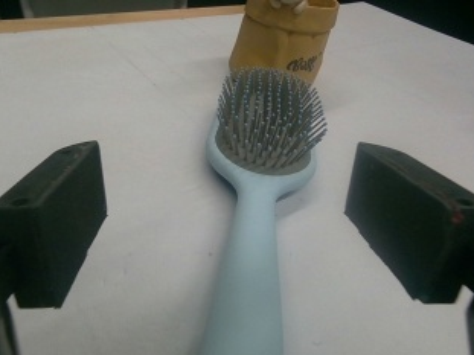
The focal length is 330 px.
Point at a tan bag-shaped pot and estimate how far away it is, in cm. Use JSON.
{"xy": [281, 41], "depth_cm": 26.2}
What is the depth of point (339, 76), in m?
0.357
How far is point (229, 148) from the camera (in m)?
0.198
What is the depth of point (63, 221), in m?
0.081
